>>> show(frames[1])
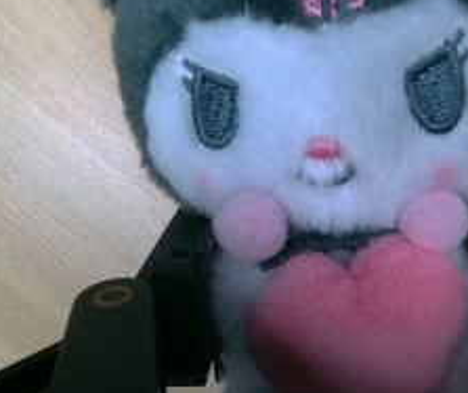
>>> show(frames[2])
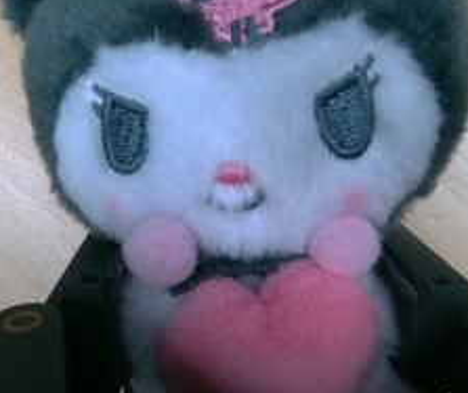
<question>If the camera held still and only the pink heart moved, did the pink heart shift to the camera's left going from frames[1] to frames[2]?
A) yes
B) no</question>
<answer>A) yes</answer>
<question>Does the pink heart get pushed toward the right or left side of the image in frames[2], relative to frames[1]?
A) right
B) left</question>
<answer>B) left</answer>
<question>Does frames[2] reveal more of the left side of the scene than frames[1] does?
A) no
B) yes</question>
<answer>A) no</answer>
